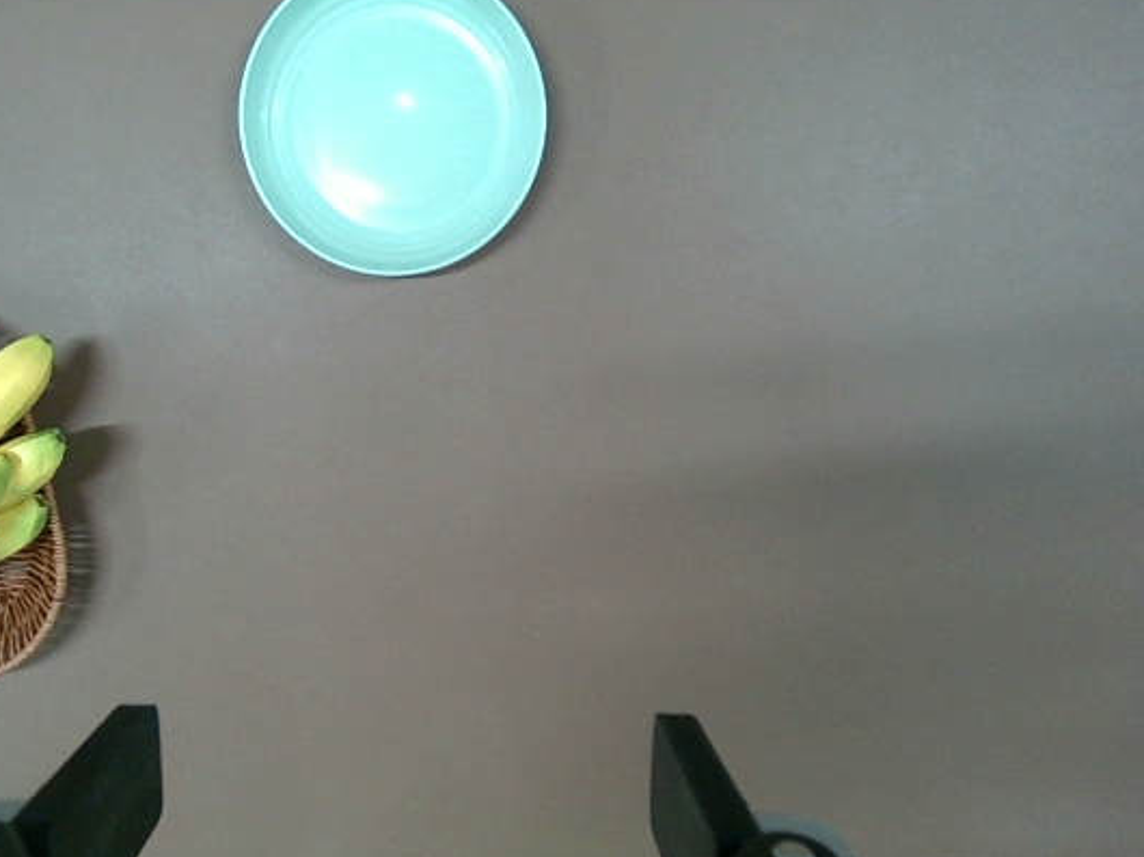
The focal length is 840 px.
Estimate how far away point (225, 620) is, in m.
0.624
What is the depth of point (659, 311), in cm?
57.5
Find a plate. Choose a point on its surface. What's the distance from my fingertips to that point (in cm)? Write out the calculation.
Where the fingertips would meet: at (407, 759), depth ≈ 16.4 cm
Plate: at (391, 113), depth ≈ 55.4 cm
Forward = object depth - fingertip depth = 55.4 - 16.4 = 39.0 cm
Right of the fingertips ≈ -3.5 cm
Down from the fingertips ≈ -28.1 cm
Total distance = √(forward² + right² + down²) = √(39.0² + (-3.5)² + (-28.1)²) = 48.2 cm
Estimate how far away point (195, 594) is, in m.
0.621
